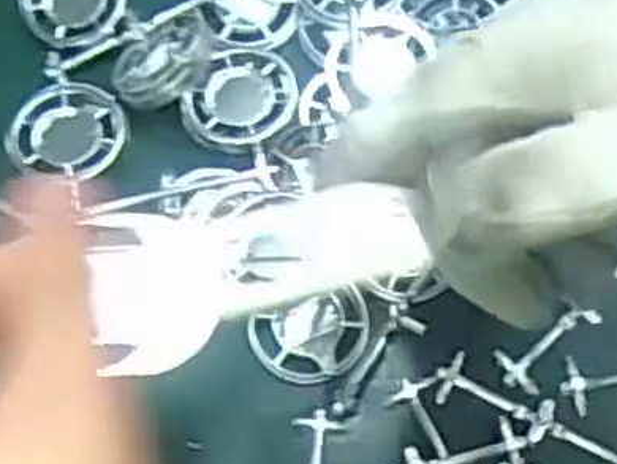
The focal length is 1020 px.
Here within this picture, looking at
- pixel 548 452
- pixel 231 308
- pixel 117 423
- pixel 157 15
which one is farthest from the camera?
pixel 157 15

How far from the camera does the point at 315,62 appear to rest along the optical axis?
1.209 feet

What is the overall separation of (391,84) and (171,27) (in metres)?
0.082

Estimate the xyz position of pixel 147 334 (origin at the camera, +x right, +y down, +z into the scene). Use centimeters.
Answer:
(-3.6, 2.3, 23.2)

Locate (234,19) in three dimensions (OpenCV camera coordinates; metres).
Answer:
(-0.027, -0.078, 0.374)

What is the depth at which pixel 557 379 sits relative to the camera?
0.333 metres

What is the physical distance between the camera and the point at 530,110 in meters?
0.243

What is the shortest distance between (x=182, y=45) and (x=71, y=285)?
14.6 cm

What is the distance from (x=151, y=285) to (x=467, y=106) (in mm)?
87

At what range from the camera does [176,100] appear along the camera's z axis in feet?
1.152

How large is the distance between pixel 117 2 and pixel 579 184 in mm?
216

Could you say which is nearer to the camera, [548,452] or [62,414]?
[62,414]

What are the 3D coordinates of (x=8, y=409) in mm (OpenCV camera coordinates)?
(-63, 37, 215)

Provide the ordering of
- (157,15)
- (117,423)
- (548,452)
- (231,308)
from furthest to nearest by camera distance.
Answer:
(157,15) > (548,452) > (231,308) > (117,423)

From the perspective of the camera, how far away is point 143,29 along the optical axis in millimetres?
372

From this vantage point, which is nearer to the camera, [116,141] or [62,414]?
[62,414]

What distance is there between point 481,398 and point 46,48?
0.659ft

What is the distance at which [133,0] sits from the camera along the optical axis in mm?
377

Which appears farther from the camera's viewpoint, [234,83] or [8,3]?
[8,3]

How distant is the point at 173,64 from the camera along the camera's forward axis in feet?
1.146

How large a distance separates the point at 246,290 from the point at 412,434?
0.380 ft

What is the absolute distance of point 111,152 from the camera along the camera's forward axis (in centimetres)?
34.7

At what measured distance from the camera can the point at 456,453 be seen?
32.9cm
